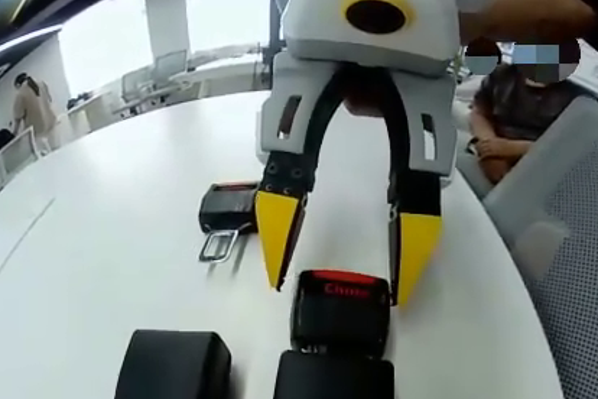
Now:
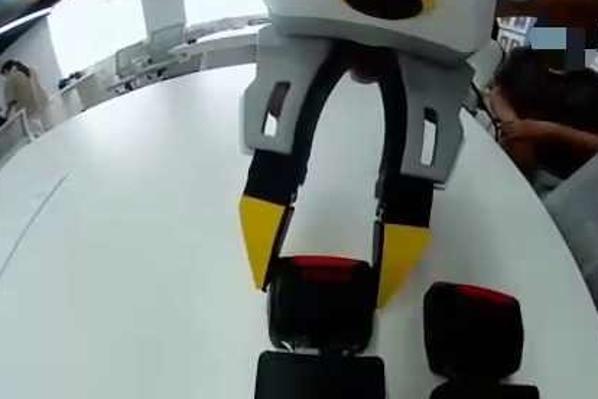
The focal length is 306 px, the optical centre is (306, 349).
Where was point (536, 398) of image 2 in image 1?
[393, 372]
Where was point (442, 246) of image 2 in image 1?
[343, 245]
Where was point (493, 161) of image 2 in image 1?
hidden
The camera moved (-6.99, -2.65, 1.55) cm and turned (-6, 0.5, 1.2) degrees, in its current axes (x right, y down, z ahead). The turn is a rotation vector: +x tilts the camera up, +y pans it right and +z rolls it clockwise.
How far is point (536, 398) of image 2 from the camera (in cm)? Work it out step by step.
Same point in image 1: (393, 372)
Lens distortion: too large to triangulate
Depth by eye ≈ 11.0 cm
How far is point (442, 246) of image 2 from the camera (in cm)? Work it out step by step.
Same point in image 1: (343, 245)
Lens distortion: too large to triangulate
Depth by eye ≈ 18.5 cm
